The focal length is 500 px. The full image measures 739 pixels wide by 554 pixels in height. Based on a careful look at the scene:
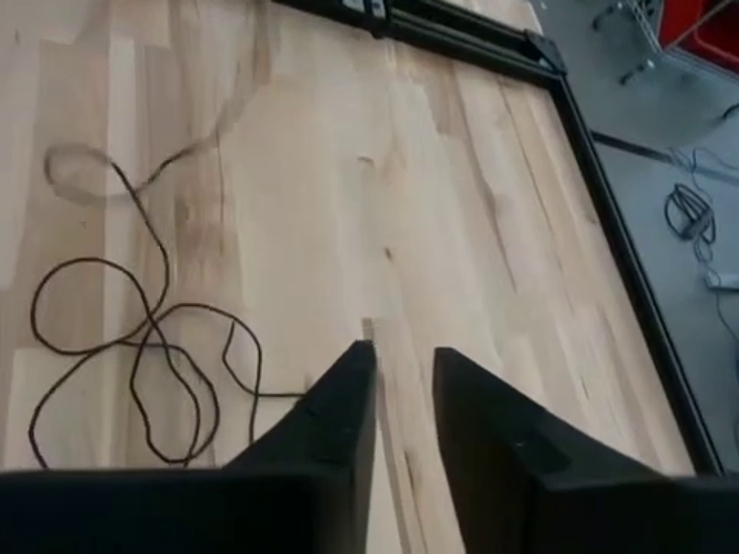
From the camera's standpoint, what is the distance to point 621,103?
102.48 inches

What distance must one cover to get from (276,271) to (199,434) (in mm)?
125

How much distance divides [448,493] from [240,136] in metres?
0.32

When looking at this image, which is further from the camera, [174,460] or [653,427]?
[653,427]

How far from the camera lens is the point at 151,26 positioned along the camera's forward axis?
397 mm

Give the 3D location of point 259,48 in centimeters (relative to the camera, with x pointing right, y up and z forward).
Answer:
(-9.9, 20.6, 44.6)

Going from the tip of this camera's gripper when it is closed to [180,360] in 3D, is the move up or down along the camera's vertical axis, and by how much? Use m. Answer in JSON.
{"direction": "down", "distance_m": 0.033}

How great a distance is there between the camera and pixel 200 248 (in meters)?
0.34

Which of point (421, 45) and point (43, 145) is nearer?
point (43, 145)

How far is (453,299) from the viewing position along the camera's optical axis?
1.433 feet

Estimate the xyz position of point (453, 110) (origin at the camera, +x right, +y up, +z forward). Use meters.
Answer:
(0.092, 0.184, 0.551)

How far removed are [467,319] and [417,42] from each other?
328 millimetres

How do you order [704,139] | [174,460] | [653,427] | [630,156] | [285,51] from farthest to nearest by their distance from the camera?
[704,139] > [630,156] > [653,427] > [285,51] > [174,460]

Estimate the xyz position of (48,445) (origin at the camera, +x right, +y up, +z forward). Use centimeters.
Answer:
(-16.9, -8.9, 25.6)

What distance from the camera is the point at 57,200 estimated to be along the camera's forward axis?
12.10 inches

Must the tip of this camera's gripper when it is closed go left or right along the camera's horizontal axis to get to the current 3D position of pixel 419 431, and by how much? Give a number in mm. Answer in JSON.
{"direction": "right", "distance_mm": 28}

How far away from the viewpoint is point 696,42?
2.58m

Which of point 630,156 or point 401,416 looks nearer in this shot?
point 401,416

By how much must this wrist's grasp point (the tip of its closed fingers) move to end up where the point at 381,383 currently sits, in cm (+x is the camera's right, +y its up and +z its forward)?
(0.0, -6.0, 25.9)

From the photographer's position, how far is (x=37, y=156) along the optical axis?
312 mm

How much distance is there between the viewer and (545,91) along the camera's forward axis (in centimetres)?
67.0

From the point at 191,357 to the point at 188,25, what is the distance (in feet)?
0.94

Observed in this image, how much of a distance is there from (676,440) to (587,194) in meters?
0.29

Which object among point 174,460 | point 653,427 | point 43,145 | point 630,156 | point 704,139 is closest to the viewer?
point 174,460

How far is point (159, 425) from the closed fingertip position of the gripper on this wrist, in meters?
0.23

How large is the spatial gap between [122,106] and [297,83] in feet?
0.52

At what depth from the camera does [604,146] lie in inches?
91.69
